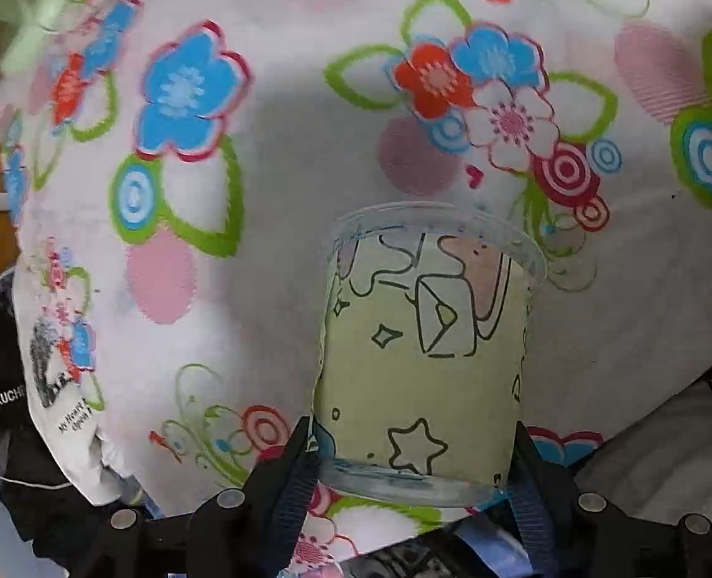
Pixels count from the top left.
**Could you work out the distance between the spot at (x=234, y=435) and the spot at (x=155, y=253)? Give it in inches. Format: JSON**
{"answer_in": 4.5}

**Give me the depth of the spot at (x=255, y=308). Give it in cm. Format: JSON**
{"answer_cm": 18.8}

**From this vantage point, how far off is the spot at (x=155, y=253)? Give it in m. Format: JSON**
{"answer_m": 0.201}

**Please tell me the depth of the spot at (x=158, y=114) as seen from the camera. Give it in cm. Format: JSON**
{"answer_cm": 19.0}

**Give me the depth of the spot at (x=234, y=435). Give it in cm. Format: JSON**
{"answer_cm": 20.4}

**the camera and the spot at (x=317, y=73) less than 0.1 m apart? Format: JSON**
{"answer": false}

